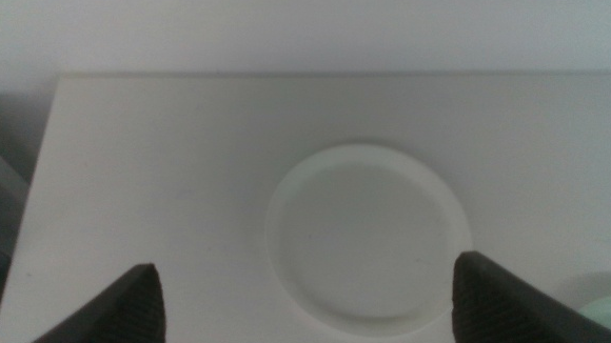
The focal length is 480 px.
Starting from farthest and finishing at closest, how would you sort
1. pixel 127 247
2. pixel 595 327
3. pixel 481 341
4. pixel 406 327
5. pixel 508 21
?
pixel 508 21 → pixel 127 247 → pixel 406 327 → pixel 481 341 → pixel 595 327

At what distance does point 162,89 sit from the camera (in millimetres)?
516

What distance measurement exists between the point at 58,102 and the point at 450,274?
42.8 cm

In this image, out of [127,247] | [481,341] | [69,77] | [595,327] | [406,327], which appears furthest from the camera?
[69,77]

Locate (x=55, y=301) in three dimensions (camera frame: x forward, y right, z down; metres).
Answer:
(0.402, -0.211, 0.110)

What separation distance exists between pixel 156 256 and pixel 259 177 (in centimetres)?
12.0

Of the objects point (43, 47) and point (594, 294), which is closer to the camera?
point (594, 294)

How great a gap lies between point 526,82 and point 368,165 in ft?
0.712

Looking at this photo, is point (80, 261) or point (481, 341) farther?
point (80, 261)

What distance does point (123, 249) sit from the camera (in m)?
0.427

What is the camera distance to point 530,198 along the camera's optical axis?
0.465 m

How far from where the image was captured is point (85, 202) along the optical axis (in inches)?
17.63

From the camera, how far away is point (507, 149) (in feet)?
1.611

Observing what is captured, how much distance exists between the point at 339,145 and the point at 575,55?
0.917 ft

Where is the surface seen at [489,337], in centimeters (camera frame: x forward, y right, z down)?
(10.0, 3.8, 3.5)

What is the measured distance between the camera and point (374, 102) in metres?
0.516

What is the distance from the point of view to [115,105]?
19.84 inches

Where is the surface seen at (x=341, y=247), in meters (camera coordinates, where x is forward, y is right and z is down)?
(0.431, 0.033, 0.069)

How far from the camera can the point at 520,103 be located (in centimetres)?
52.2

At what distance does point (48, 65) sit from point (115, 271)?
0.248 m

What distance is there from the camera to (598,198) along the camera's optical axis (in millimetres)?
468

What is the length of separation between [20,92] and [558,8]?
582 millimetres

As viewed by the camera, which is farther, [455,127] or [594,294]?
[455,127]
